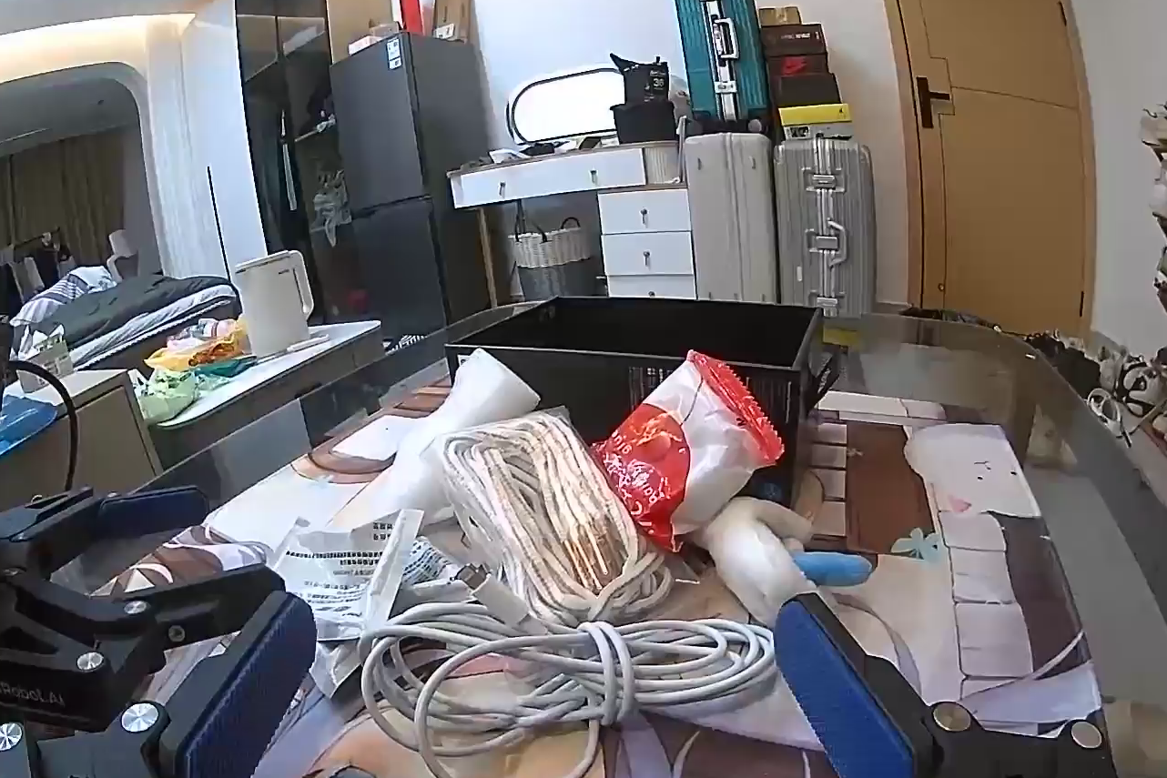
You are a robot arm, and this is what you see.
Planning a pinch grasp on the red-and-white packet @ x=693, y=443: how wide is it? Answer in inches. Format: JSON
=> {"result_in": 2.3}
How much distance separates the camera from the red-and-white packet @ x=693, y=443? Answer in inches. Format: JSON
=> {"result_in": 7.4}
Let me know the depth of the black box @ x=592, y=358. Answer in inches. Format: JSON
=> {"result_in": 9.3}
